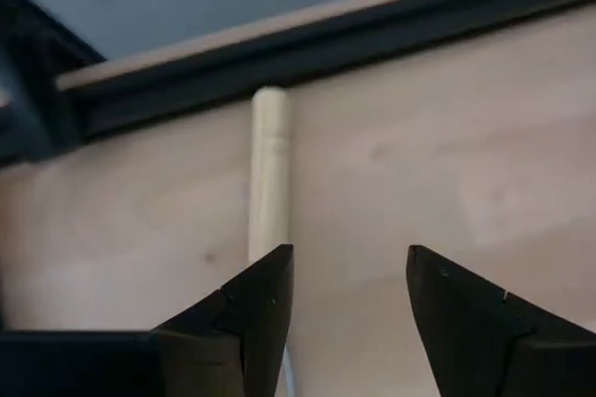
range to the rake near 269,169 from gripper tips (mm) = 68
